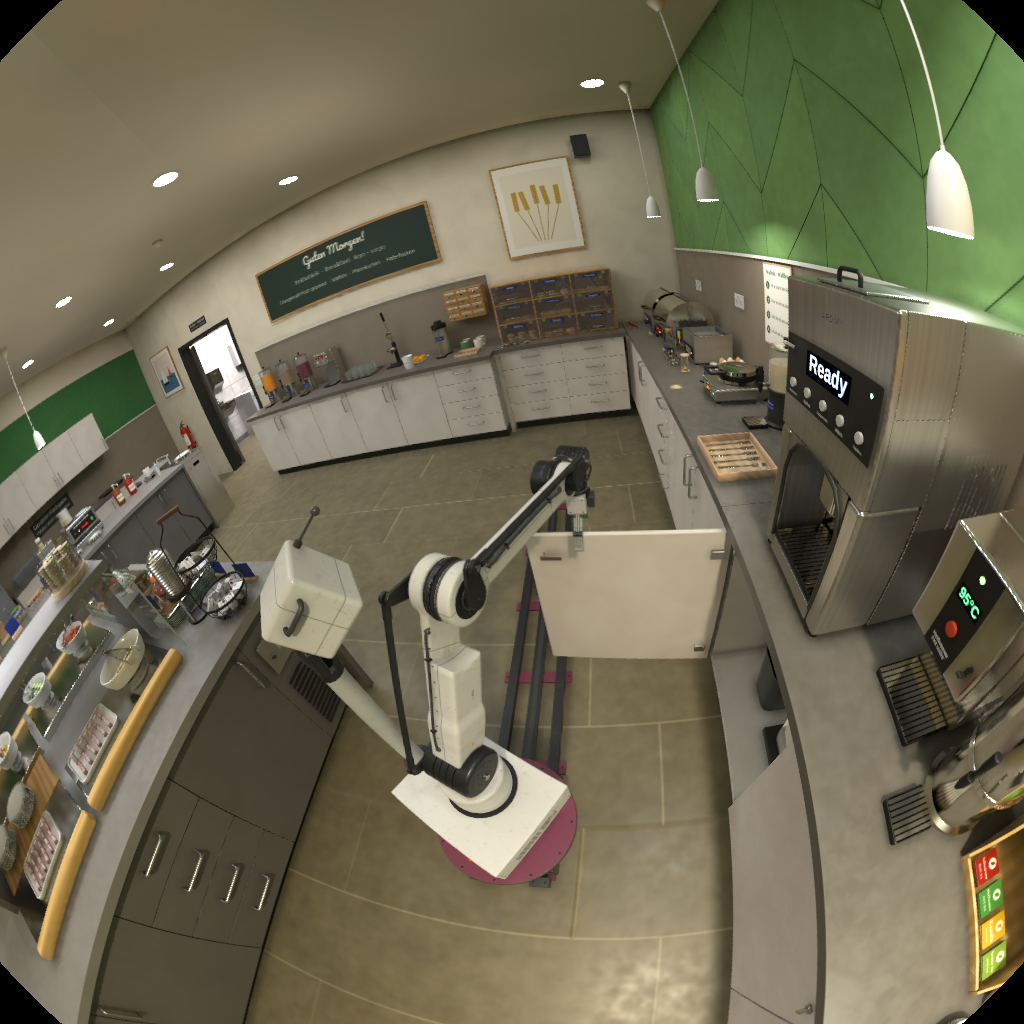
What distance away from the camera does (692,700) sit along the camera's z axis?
4.976 ft

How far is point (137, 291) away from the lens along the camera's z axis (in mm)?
2908

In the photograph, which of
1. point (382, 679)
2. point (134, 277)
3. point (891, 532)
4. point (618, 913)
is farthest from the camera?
point (134, 277)

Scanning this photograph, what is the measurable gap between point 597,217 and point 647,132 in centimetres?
103.9

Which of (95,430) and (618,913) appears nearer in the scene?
(618,913)

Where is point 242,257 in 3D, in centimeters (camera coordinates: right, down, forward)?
(-319.2, -301.4, 347.2)

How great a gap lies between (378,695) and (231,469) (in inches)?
213.81

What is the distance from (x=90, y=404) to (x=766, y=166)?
7.727 m

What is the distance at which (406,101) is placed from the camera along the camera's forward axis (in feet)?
5.505

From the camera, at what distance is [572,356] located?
11.487ft

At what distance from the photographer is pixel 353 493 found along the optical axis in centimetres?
373.7

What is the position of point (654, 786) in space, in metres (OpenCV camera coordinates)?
(0.544, 1.048, 1.261)

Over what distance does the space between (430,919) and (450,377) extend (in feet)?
12.544

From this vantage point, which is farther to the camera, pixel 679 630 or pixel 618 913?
pixel 679 630

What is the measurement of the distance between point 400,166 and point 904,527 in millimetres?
4493

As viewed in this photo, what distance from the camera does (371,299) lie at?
3.770 metres

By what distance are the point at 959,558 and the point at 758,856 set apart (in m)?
0.902

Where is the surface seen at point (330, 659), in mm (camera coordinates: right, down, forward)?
(-365, 297, 735)

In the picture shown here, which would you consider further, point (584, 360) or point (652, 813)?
point (584, 360)

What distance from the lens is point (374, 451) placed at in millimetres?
4296

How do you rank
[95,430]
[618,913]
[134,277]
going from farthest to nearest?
[95,430] > [134,277] > [618,913]

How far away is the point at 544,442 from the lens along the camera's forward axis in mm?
3722

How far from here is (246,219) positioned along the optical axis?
2842 mm
